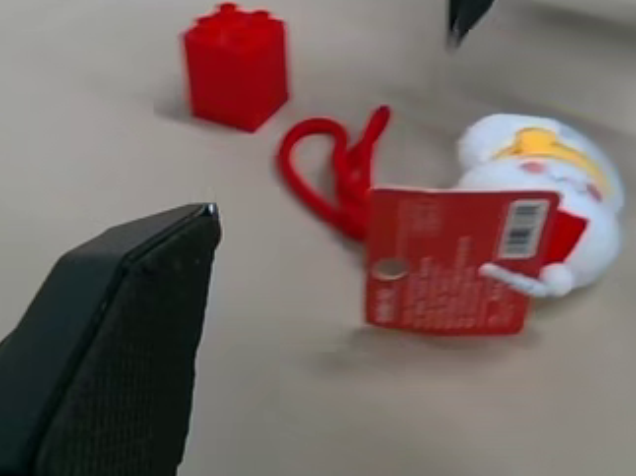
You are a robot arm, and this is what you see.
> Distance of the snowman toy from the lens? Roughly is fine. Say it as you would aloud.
ten inches
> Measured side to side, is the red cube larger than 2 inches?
no
